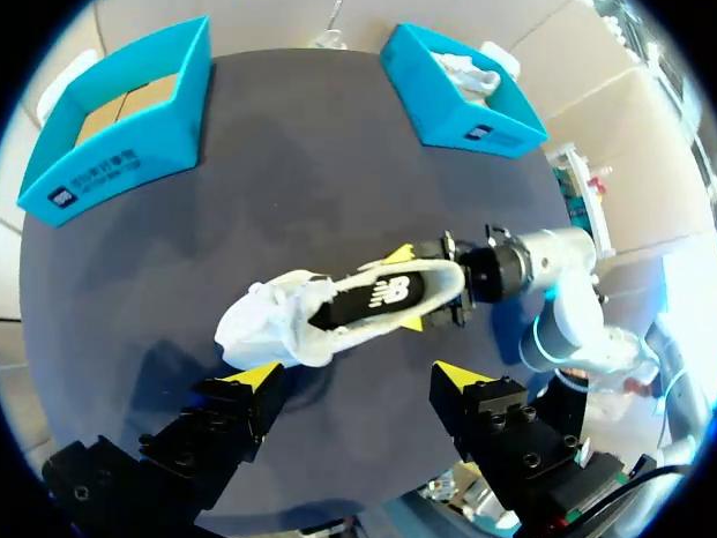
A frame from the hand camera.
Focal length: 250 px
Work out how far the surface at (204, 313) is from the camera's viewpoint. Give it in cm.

27.1cm.

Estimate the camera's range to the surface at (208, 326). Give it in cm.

27.0cm.

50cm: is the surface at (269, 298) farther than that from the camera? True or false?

False.

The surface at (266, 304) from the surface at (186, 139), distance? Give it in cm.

24.9cm.

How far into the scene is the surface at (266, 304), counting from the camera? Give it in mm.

233mm.

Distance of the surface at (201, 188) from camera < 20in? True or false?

True.

